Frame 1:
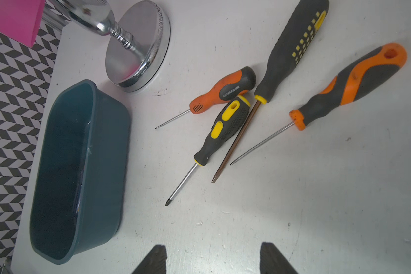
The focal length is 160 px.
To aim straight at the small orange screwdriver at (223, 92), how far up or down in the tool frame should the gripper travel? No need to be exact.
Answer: 6 centimeters up
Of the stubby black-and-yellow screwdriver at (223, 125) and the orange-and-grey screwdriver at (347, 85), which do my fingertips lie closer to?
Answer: the stubby black-and-yellow screwdriver
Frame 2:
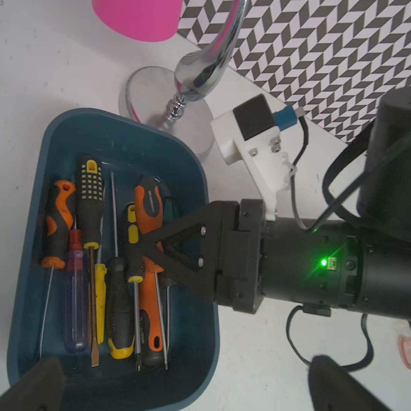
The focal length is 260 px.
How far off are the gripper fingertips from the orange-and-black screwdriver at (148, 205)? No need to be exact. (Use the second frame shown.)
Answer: 19 centimeters
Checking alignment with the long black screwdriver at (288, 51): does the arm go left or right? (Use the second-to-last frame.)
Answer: right
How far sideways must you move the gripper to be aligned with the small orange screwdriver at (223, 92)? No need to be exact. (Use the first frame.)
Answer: 2 centimeters right
